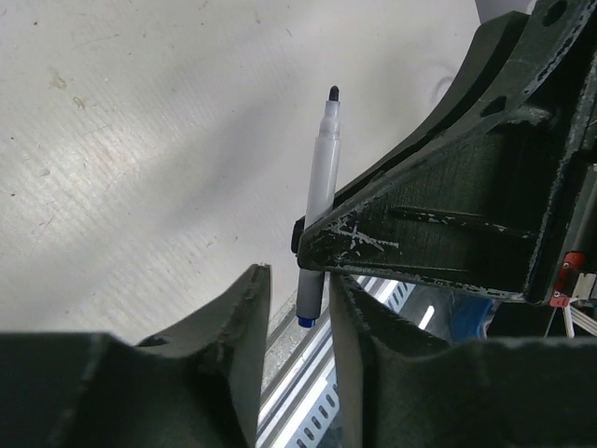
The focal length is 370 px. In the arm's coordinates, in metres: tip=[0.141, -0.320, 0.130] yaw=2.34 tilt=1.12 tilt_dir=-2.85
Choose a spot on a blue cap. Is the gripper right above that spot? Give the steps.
Blue cap: pixel (305, 322)
Spot straight below the gripper: (299, 272)
Gap right in the image ≈ -0.006 m
Gap up in the image ≈ -0.018 m
Image right, in the arm's axes = (cos(yaw), sin(yaw)) = (cos(2.34), sin(2.34)) = (-0.696, 0.718)
Image up, in the arm's axes = (-sin(yaw), cos(yaw)) = (-0.718, -0.696)
Move = gap right × image right + gap up × image up = -0.006 × (-0.696, 0.718) + (-0.018) × (-0.718, -0.696) = (0.017, 0.008) m
Goal = tip + move = (0.141, -0.320) + (0.017, 0.008) = (0.158, -0.312) m
Length of the move = √(0.017² + 0.008²) = 0.019 m
Lined up (within 0.02 m)? 0.019 < 0.02, so yes
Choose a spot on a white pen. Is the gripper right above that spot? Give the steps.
White pen: pixel (326, 154)
Spot straight below the gripper: (299, 272)
Gap right in the image ≈ -0.011 m (measured in the arm's xy plane; from this camera angle, the point appears right of the landing spot)
Gap up in the image ≈ 0.042 m
Image right, in the arm's axes = (cos(yaw), sin(yaw)) = (cos(2.34), sin(2.34)) = (-0.696, 0.718)
Image up, in the arm's axes = (-sin(yaw), cos(yaw)) = (-0.718, -0.696)
Move = gap right × image right + gap up × image up = -0.011 × (-0.696, 0.718) + 0.042 × (-0.718, -0.696) = (-0.023, -0.037) m
Goal = tip + move = (0.141, -0.320) + (-0.023, -0.037) = (0.118, -0.357) m
Length of the move = √((-0.023)² + (-0.037)²) = 0.044 m
Lined up (within 0.02 m)? 0.044 ≥ 0.02, so no
